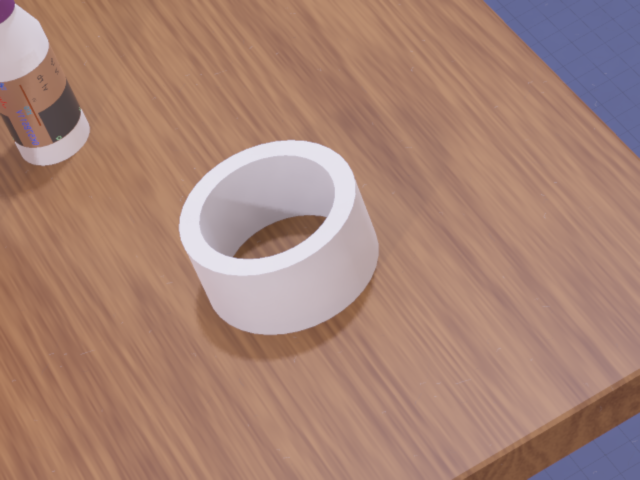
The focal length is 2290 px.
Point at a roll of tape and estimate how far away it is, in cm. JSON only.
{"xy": [266, 200], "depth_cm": 126.8}
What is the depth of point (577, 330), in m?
1.164
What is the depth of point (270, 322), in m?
1.214
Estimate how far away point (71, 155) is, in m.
1.368
